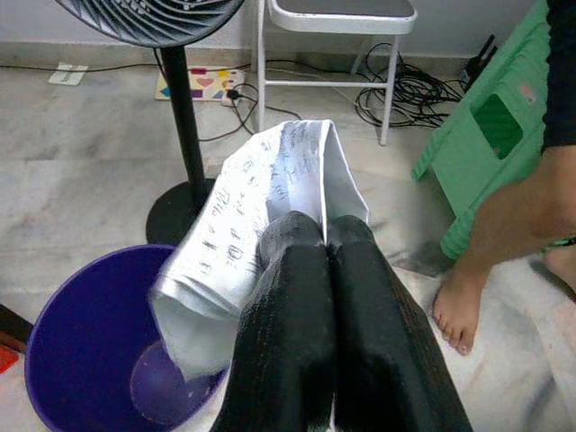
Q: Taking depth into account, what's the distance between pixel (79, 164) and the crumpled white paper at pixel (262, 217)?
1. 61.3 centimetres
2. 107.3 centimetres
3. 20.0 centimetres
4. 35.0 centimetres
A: 2
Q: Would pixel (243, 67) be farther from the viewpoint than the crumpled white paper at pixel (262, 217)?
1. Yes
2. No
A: 1
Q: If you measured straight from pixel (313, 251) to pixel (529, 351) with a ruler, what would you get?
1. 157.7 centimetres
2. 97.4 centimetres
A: 2
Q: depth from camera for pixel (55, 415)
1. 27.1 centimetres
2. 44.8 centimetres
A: 2
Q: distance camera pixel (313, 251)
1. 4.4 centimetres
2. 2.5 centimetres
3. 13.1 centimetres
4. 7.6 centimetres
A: 4
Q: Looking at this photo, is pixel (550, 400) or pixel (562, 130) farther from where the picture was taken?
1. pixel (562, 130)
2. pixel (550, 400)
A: 2
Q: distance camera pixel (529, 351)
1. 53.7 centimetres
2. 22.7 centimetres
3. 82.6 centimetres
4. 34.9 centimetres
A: 3
